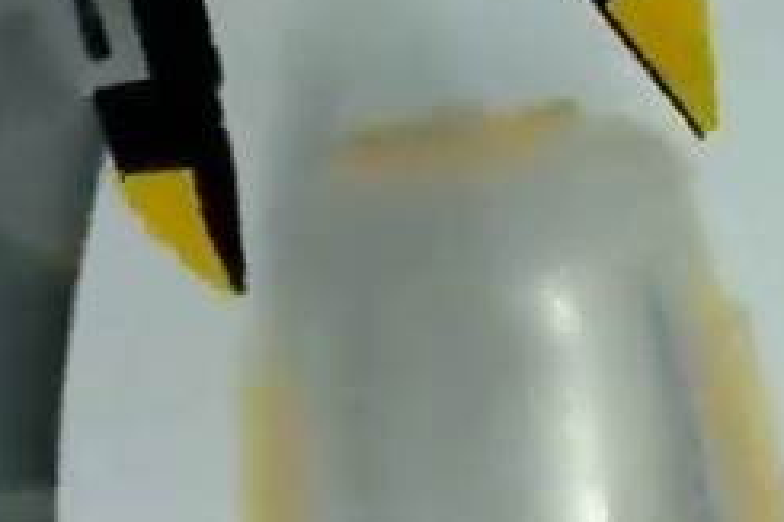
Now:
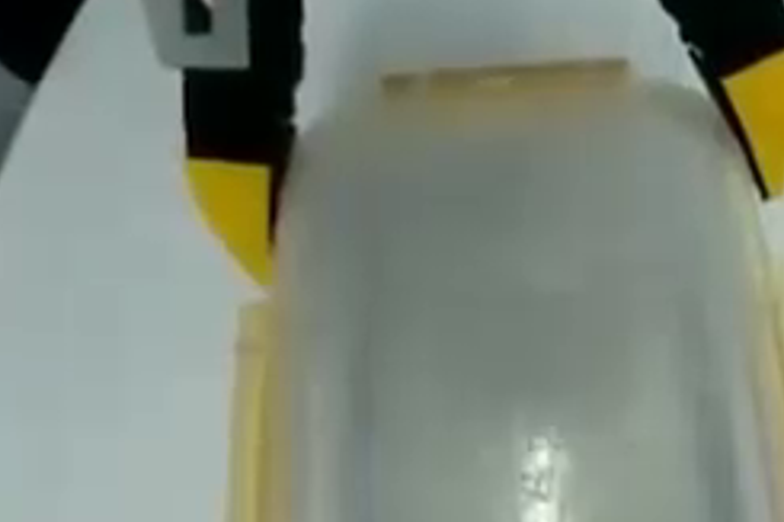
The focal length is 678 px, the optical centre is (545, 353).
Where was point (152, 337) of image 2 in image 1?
[330, 88]
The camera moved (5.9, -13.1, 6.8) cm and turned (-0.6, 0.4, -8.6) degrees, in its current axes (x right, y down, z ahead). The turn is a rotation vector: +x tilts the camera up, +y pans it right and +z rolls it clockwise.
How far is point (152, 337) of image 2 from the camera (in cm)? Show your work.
In image 1: (330, 88)
Lens distortion: too large to triangulate
Depth by eye ≈ 21.1 cm
